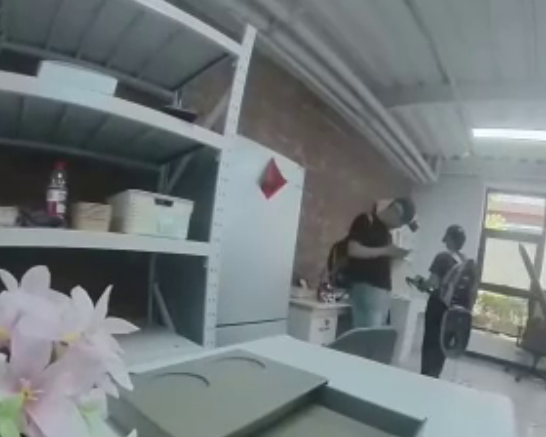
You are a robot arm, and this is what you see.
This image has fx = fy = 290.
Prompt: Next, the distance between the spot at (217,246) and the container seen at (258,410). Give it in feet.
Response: 3.1 feet.

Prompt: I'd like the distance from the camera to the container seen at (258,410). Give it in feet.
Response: 0.9 feet.

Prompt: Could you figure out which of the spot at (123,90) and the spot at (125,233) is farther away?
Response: The spot at (123,90).

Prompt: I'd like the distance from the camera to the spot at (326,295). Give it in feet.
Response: 6.6 feet.

